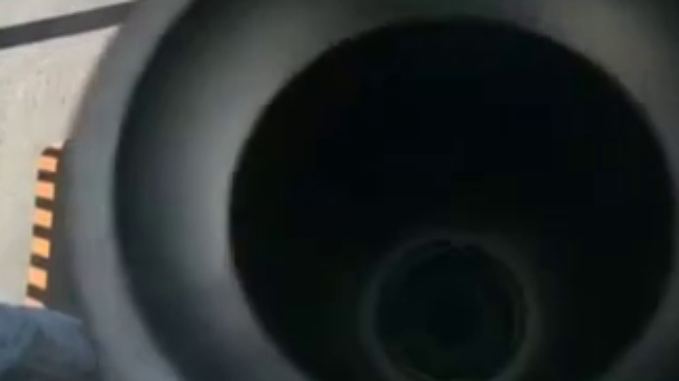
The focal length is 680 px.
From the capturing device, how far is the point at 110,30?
5.230 ft

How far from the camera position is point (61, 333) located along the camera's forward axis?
102.9 centimetres

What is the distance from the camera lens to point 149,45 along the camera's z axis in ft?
0.173

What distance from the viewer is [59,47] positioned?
1605 mm

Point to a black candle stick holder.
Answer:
(460,218)
